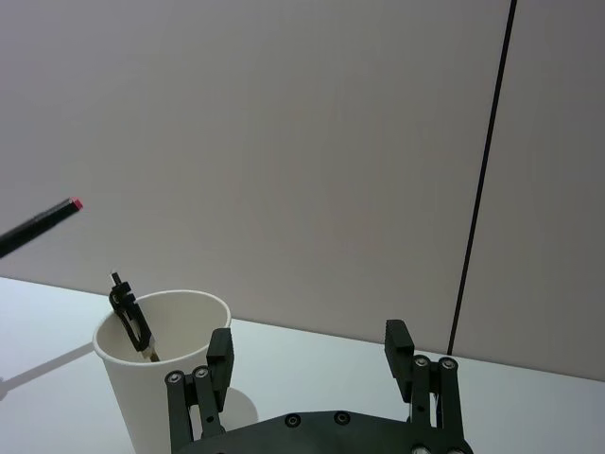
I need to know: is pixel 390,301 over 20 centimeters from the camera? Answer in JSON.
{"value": true}

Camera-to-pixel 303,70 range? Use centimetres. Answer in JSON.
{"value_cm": 33.7}

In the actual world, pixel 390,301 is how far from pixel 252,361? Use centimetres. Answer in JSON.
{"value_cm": 16.2}

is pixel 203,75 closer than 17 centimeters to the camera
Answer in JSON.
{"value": false}

